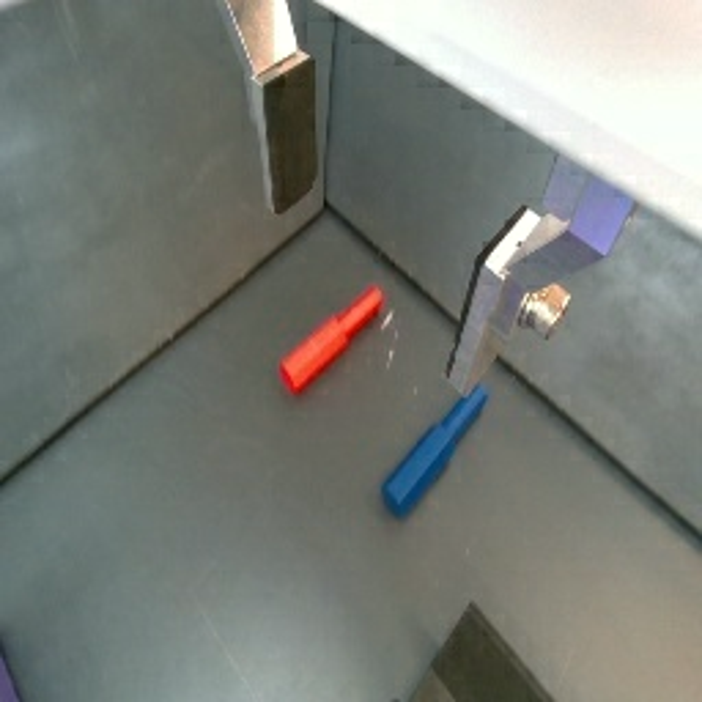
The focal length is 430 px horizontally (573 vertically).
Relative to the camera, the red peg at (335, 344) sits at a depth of 13.7 inches.
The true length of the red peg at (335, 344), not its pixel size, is 4.0 inches.
